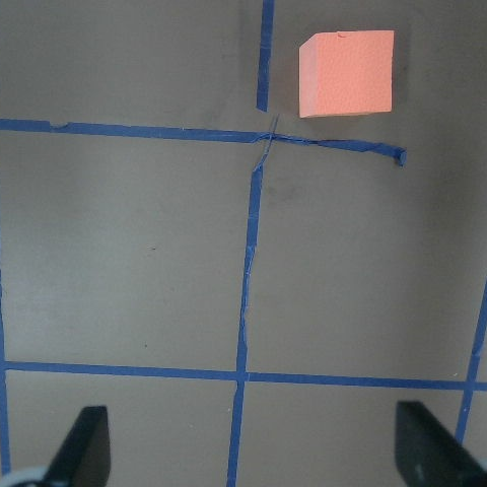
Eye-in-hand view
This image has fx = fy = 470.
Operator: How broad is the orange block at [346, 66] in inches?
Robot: 3.0 inches
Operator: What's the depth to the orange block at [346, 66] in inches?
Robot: 13.9 inches
